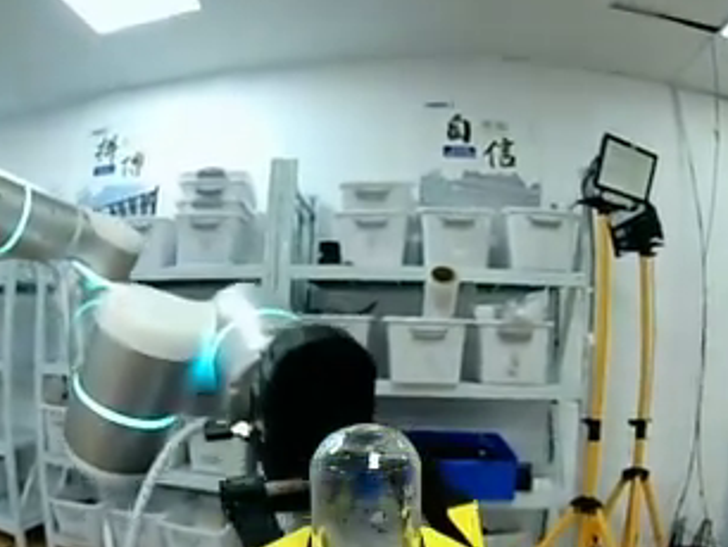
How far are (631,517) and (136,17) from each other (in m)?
3.12

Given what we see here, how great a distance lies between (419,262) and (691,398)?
60.56 inches

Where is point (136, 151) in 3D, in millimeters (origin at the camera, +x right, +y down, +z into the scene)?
(-1300, -747, 2650)

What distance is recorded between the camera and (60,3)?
184.9 cm

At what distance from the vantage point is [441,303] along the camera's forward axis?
65.68 inches

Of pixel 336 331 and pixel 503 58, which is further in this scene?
pixel 503 58

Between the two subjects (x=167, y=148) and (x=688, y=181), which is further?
(x=167, y=148)

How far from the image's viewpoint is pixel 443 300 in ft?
5.46

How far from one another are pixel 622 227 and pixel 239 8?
1977mm

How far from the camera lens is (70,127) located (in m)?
2.76

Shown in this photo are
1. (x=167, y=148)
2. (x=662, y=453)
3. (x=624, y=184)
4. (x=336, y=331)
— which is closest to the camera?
(x=336, y=331)

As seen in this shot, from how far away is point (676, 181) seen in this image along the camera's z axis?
7.452ft

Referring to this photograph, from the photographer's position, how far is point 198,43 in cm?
238.4

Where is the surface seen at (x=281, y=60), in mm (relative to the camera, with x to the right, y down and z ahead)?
(-447, -1191, 2587)

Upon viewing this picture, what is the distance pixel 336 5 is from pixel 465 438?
2.07 metres

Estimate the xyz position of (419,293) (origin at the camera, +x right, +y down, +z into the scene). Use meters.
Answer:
(0.246, 0.087, 2.211)

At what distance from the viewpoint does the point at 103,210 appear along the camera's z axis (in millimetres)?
2615

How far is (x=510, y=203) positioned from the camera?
235.1cm

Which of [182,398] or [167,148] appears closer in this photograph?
[182,398]

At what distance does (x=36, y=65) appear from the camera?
2324 mm

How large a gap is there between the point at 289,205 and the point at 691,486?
236.6 cm

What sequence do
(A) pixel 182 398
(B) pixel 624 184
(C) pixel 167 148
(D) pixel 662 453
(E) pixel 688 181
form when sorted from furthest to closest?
(C) pixel 167 148
(E) pixel 688 181
(D) pixel 662 453
(B) pixel 624 184
(A) pixel 182 398

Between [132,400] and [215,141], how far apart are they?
2.44m
